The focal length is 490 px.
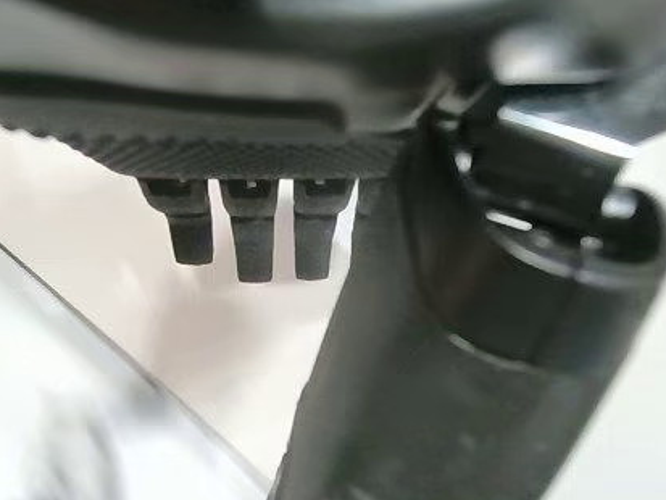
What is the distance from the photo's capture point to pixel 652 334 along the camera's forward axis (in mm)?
189

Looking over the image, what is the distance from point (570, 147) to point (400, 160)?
0.016 meters

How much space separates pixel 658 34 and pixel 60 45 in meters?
0.059

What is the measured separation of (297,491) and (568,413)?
35 mm

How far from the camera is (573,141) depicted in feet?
0.151

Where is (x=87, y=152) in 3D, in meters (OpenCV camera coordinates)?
(-0.031, -0.012, 0.063)

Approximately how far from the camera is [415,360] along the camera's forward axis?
0.154ft

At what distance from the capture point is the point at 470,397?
0.152 ft

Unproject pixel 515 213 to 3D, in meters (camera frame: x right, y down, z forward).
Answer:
(0.017, -0.003, 0.047)

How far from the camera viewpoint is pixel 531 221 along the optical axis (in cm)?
4.8

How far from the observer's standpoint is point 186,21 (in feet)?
0.141

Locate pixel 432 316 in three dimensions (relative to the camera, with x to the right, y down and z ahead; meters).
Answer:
(0.009, 0.006, 0.045)

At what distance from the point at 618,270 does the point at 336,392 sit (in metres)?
0.031

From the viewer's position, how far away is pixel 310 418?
0.060 meters

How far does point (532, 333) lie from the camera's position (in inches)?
1.67

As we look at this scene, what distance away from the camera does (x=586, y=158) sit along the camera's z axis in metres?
0.045
